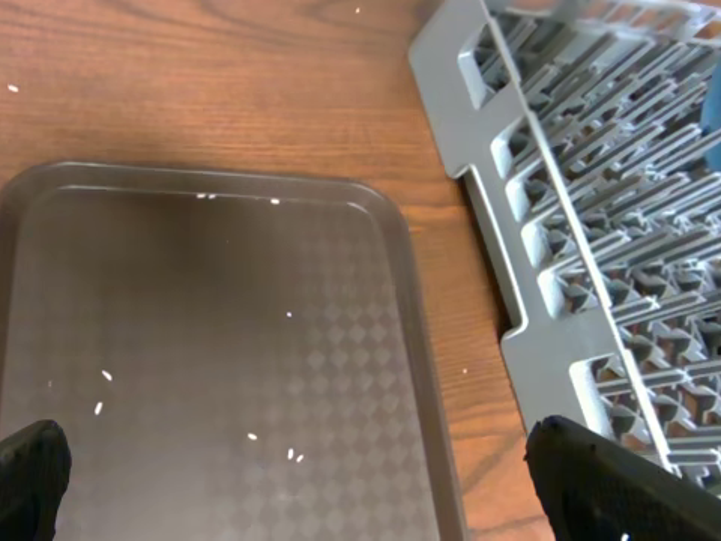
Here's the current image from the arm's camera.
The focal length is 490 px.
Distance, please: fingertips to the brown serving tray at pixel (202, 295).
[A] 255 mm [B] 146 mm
[A] 255 mm
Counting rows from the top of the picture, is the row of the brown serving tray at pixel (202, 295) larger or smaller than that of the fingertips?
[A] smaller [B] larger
[A] smaller
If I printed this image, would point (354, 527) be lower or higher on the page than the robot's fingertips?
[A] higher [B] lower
[B] lower
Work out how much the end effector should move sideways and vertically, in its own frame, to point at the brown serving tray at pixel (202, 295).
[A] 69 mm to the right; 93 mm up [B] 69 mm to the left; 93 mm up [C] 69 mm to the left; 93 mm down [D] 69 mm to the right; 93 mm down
[C] 69 mm to the left; 93 mm down
